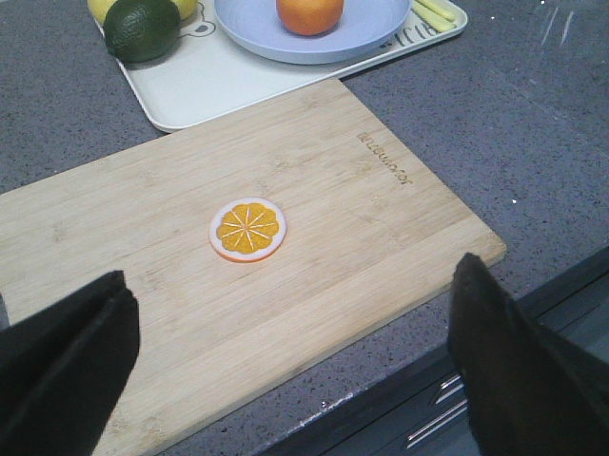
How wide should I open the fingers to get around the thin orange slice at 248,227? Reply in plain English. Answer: Around 5.7 centimeters across.
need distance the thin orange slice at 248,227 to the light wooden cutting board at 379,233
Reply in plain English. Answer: Just about 9.8 centimeters.
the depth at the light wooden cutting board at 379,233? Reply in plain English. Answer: 34.8 centimeters or so.
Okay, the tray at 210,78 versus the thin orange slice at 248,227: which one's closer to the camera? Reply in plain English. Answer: Should be the thin orange slice.
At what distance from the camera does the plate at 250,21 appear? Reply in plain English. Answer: The camera is 56.5 centimeters from the plate at 250,21.
